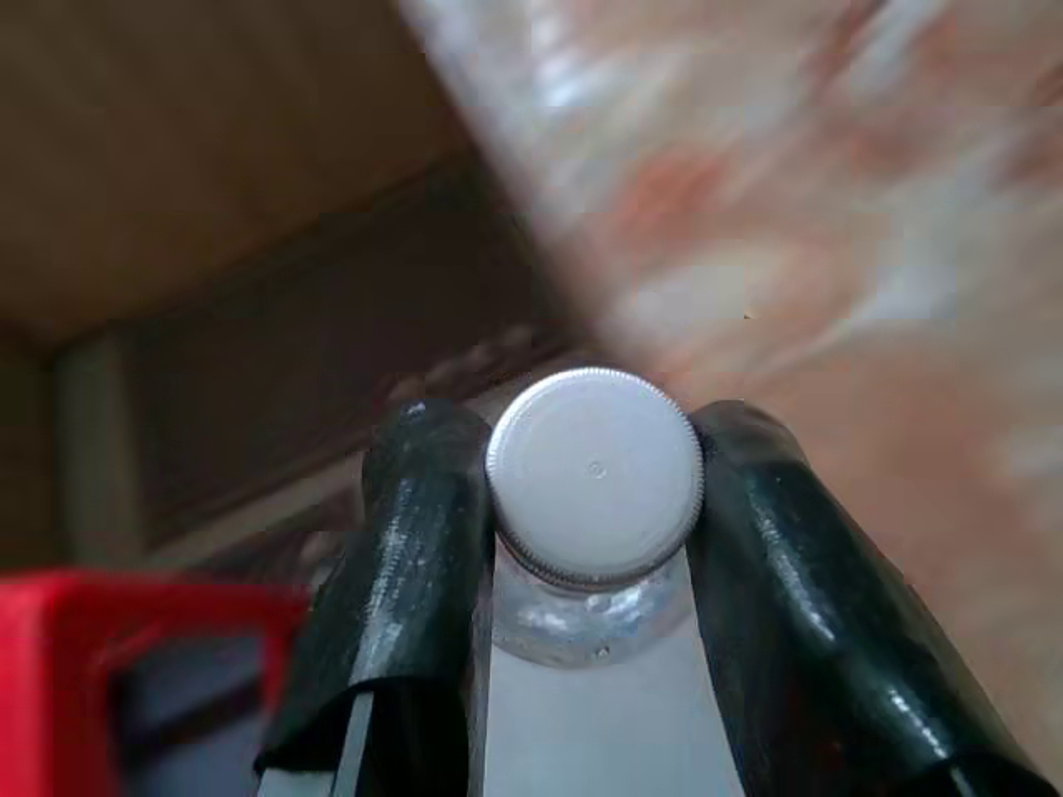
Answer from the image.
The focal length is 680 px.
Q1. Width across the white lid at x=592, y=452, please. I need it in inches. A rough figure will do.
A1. Roughly 1 inch.

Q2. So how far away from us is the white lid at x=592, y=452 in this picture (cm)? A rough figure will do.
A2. Roughly 8 centimetres.

